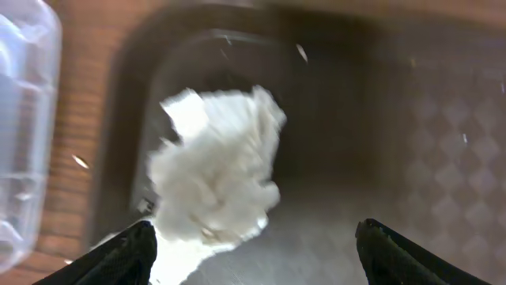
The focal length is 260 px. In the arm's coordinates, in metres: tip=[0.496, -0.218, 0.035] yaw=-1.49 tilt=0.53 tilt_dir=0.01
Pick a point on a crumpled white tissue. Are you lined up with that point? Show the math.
Crumpled white tissue: at (217, 171)
Spot straight below the gripper: (251, 229)
Offset right in the image ~ -0.013 m
Offset up in the image ~ 0.023 m
Image right, in the arm's axes = (cos(yaw), sin(yaw)) = (cos(-1.49), sin(-1.49)) = (0.081, -0.997)
Image up, in the arm's axes = (-sin(yaw), cos(yaw)) = (0.997, 0.081)
Move = offset right * image right + offset up * image up = -0.013 * (0.081, -0.997) + 0.023 * (0.997, 0.081) = (0.022, 0.015) m
New position = tip + move = (0.496, -0.218) + (0.022, 0.015) = (0.518, -0.203) m
Length of the move = sqrt(0.022**2 + 0.015**2) = 0.027 m
Lined up (within 0.02 m)? 0.027 >= 0.02, so no
